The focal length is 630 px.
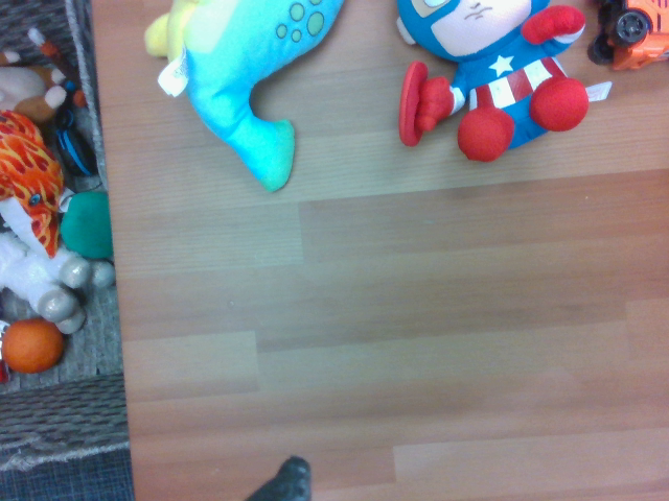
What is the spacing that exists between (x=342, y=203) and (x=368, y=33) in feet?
0.389

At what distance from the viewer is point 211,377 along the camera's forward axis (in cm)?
45.0

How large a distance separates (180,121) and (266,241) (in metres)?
0.104

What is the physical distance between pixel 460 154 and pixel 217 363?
225 millimetres

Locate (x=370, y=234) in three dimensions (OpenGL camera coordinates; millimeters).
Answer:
(24, 7, -444)

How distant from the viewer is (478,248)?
1.451ft

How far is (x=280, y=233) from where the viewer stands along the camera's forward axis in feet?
1.466

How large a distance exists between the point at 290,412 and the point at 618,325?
9.27 inches

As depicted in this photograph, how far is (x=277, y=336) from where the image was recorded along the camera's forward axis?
1.470 ft

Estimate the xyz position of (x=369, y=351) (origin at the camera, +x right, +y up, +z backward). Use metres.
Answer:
(0.024, -0.075, -0.446)

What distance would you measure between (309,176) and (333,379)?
144mm

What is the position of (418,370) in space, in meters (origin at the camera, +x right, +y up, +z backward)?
(0.058, -0.088, -0.445)

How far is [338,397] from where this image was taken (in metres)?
0.447

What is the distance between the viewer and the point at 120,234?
45.3cm

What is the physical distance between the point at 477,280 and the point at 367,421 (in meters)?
0.125

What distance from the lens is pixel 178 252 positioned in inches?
17.74

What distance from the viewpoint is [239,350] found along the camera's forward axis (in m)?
0.449

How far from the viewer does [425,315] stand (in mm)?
444
